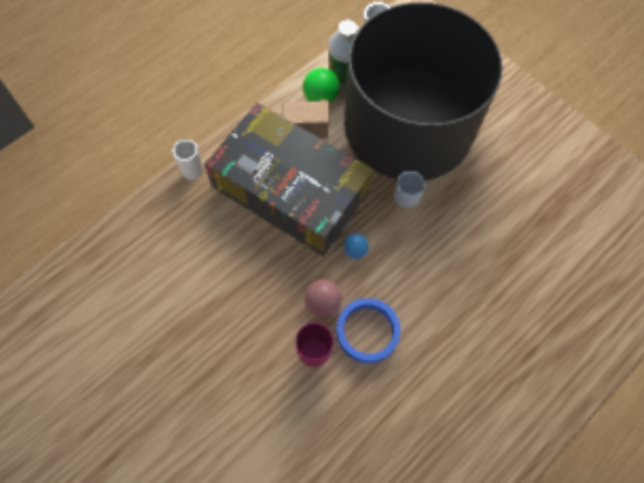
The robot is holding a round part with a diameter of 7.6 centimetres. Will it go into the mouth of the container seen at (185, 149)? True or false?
false
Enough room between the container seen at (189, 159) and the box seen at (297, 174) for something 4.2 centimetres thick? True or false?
false
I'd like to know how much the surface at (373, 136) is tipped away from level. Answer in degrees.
90
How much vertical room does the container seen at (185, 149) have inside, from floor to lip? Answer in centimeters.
6.2
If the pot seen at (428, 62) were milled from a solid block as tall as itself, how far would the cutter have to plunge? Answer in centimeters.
16.9
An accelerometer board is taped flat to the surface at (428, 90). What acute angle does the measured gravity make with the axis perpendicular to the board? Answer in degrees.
0
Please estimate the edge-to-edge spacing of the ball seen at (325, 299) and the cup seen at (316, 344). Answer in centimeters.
2.5
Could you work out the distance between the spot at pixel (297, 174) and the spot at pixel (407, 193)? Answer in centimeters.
20.0
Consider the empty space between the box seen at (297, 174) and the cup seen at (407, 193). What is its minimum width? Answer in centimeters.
4.1
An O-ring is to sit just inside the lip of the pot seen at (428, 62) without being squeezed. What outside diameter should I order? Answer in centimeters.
23.0
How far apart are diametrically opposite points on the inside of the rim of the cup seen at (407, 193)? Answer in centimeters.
4.0
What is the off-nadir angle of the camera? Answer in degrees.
23
